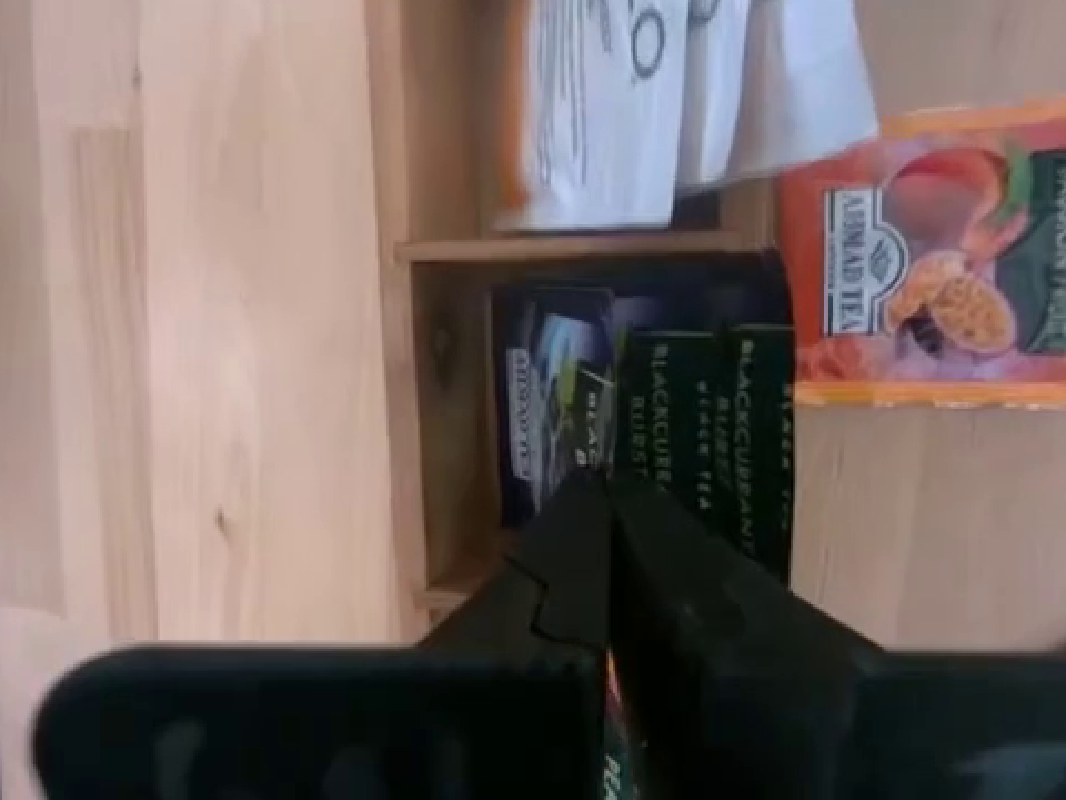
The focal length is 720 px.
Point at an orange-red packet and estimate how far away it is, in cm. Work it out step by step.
Pixel: (978, 232)
Edge pixels: (981, 110), (981, 403)
Size in the image = 403 - 110 = 293 px
Physical size ≈ 6.4 cm
Distance from the camera = focal length × physical size / size in the image = 720 × 6.4 / 293 = 15.7 cm
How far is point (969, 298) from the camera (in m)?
0.156
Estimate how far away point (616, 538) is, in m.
0.085
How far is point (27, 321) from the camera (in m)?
0.260
